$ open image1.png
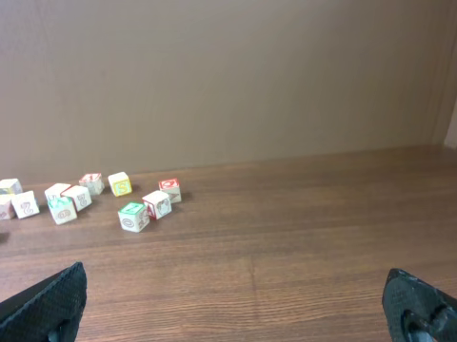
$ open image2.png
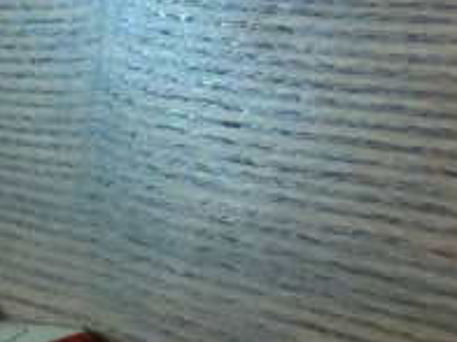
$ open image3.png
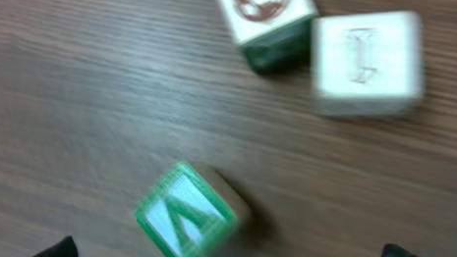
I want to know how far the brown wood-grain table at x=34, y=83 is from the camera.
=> about 181 mm
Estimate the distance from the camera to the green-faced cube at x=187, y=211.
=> about 115 mm
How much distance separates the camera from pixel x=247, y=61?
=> about 135 mm
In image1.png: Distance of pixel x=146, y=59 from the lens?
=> about 539 mm
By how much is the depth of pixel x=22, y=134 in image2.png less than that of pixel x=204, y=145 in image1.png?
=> 493 mm
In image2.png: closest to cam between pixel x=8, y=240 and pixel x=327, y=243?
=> pixel x=327, y=243
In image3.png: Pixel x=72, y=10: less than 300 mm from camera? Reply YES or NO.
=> YES
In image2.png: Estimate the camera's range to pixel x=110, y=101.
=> about 116 mm
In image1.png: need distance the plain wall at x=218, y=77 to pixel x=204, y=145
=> about 134 mm
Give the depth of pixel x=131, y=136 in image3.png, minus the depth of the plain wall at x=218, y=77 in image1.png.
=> -403 mm
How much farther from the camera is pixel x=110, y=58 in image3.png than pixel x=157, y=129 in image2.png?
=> 58 mm
